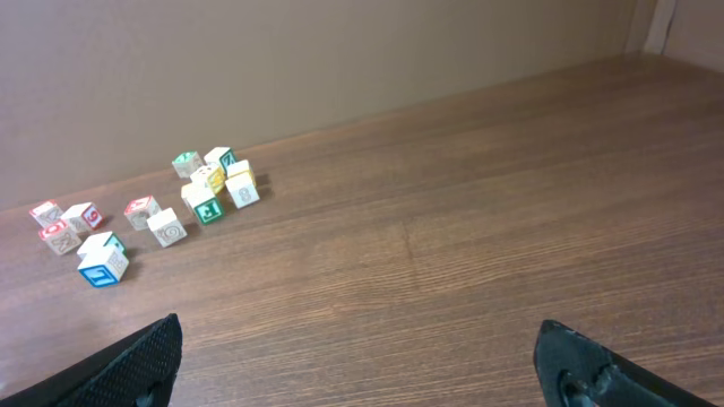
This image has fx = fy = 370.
fingertip-to-pale wooden cube at <164, 225> distance: 0.39 metres.
end effector to the blue-edged cube at <104, 265> axial: 0.25 metres.
the blue-edged cube at <104, 265> lateral displacement from the gripper axis: 0.27 metres to the left.
